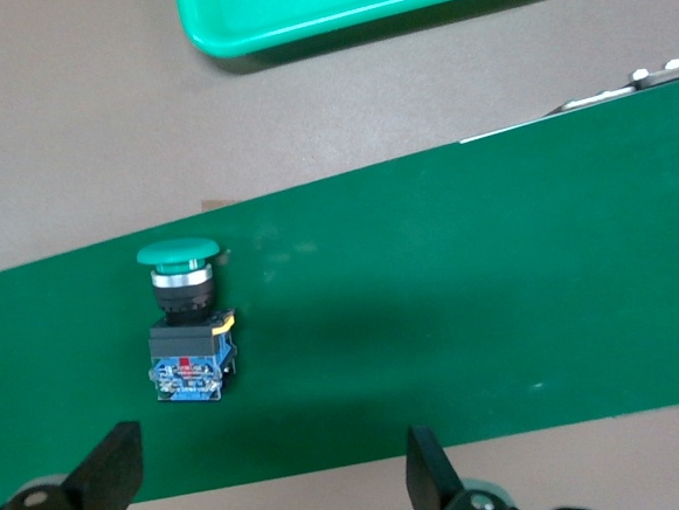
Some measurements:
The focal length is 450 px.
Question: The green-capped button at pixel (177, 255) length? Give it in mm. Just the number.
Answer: 39

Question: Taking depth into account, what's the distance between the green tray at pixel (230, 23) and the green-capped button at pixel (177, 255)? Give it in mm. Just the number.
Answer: 169

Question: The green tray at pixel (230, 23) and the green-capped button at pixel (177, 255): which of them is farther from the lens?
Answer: green tray

